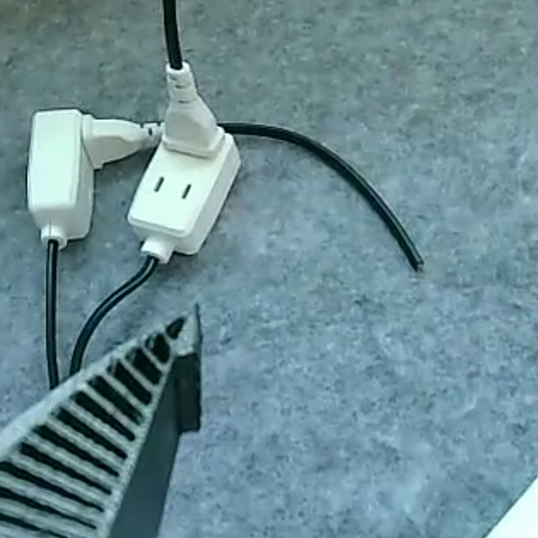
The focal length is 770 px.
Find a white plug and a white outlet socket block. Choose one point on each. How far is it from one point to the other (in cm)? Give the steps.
White plug: pixel (74, 144), depth ≈ 30.9 cm
White outlet socket block: pixel (185, 190), depth ≈ 29.6 cm
Gap in the image plane ≈ 4.9 cm
Depth gap = 30.9 − 29.6 = 1.3 cm
Straight-line distance = √(gap in the image plane² + depth gap²) = √(4.9² + 1.3²) = 5.1 cm
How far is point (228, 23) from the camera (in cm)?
36.2
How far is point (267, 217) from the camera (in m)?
0.31
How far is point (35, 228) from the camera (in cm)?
32.6
